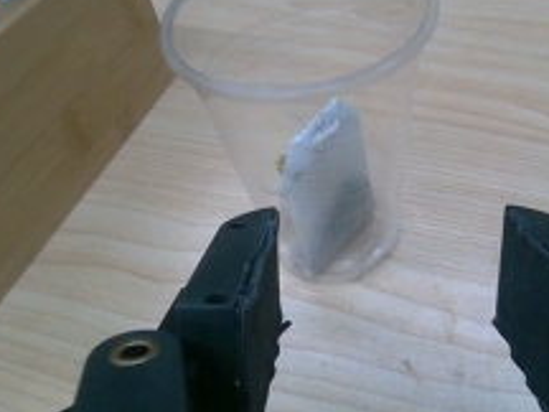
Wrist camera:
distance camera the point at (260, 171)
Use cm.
about 15.3 centimeters
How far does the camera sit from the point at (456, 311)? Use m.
about 0.181 meters
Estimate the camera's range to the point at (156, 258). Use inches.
about 8.6 inches
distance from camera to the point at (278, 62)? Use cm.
about 17.8 centimeters
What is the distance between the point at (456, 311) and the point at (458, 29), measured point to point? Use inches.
about 6.4 inches
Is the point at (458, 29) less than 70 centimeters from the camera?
yep
